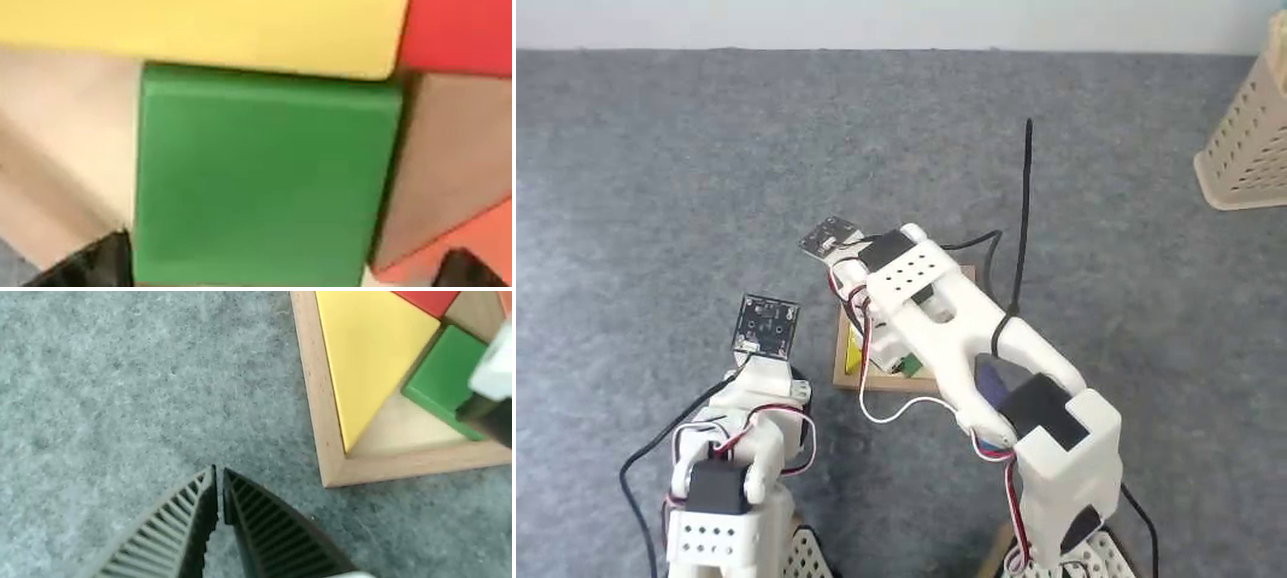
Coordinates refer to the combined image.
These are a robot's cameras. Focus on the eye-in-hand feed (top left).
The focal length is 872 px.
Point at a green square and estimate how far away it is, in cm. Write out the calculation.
Location: (262, 176)
Edge pixels: (137, 174), (389, 186)
Apparent span = √((389 - 137)² + (186 - 174)²) = 252 px
Real span ≈ 3.5 cm
Distance = focal length · real span / apparent span = 872 · 3.5 / 252 = 12.1 cm
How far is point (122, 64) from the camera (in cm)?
12.5
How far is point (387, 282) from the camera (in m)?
0.132
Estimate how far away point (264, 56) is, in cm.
11.3
